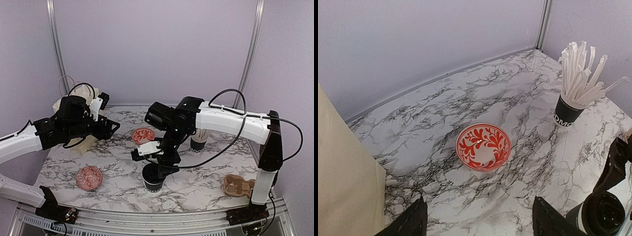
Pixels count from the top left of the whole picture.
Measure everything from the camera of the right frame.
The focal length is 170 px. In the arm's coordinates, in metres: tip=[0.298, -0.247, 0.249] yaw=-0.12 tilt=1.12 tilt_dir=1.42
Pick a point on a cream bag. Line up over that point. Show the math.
Cream bag: at (342, 182)
Going straight down, the gripper lands at: (473, 227)
Error right in the image ≈ -0.190 m
Error up in the image ≈ 0.025 m
Image right, in the arm's axes = (cos(yaw), sin(yaw)) = (cos(-0.12), sin(-0.12)) = (0.993, -0.120)
Image up, in the arm's axes = (-sin(yaw), cos(yaw)) = (0.120, 0.993)
Move = error right × image right + error up × image up = -0.190 × (0.993, -0.120) + 0.025 × (0.120, 0.993) = (-0.186, 0.048) m
Goal = tip + move = (0.298, -0.247) + (-0.186, 0.048) = (0.112, -0.199) m
Distance to move = √((-0.186)² + 0.048²) = 0.192 m
Lined up before the move (within 0.02 m)? 0.192 ≥ 0.02, so no
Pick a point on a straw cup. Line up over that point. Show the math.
Straw cup: at (568, 112)
Going straight down, the gripper lands at: (473, 227)
Error right in the image ≈ 0.241 m
Error up in the image ≈ 0.244 m
Image right, in the arm's axes = (cos(yaw), sin(yaw)) = (cos(-0.12), sin(-0.12)) = (0.993, -0.120)
Image up, in the arm's axes = (-sin(yaw), cos(yaw)) = (0.120, 0.993)
Move = error right × image right + error up × image up = 0.241 × (0.993, -0.120) + 0.244 × (0.120, 0.993) = (0.269, 0.213) m
Goal = tip + move = (0.298, -0.247) + (0.269, 0.213) = (0.567, -0.034) m
Distance to move = √(0.269² + 0.213²) = 0.343 m
Lined up before the move (within 0.02 m)? 0.343 ≥ 0.02, so no
